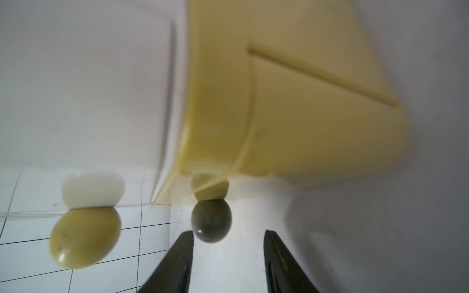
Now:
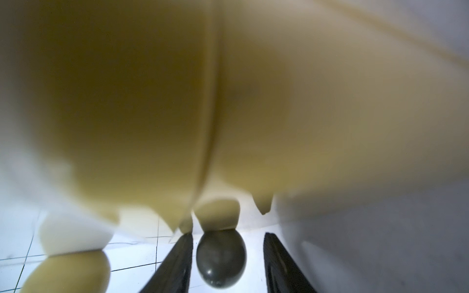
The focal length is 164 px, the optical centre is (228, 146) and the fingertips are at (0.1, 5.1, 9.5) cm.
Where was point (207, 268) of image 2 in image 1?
[199, 228]
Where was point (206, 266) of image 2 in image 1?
[199, 227]
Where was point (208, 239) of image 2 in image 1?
[201, 206]
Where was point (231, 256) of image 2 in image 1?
[219, 219]
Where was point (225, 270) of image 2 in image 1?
[213, 229]
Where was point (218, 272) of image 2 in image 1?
[208, 230]
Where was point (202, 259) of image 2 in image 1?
[195, 221]
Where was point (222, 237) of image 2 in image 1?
[212, 205]
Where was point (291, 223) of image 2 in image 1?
[277, 195]
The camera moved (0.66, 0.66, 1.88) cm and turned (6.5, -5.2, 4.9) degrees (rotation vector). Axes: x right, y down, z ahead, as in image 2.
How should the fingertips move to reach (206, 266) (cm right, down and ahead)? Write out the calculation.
Same point in image 1: (199, 227)
Lens distortion: small
Corrected for the turn = (199, 227) rotated by (-6.5, 5.2, -4.9) degrees = (221, 252)
Shift in x = 221 - 206 = 15 px
Pixels from centre = 221 - 228 = -7 px
Depth = (focal length · move right - pixels from centre · move ahead) / shift = (164 · 0.66 - (-7) · 1.88) / 15 = (108.24 - (-13.16)) / 15 = 121.4 / 15 = 8.1 cm
Right of the camera ≈ -1.1 cm
Down from the camera ≈ 5.5 cm
Offset = (right, down, depth) - fingertips = (-1.1, 5.5, 8.1) - (0.1, 5.1, 9.5) = (-1.2, 0.4, -1.4) cm
Between the fingers? yes
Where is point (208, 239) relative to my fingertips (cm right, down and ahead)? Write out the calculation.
Same point in image 1: (201, 206)
Lens distortion: small, but non-square pixels can throw off triangulation
Depth by eye ≈ 8.9 cm
Right of the camera ≈ -1.1 cm
Down from the camera ≈ 4.7 cm
Offset = (right, down, depth) - fingertips = (-1.1, 4.7, 8.9) - (0.1, 5.1, 9.5) = (-1.2, -0.4, -0.6) cm
Between the fingers? yes
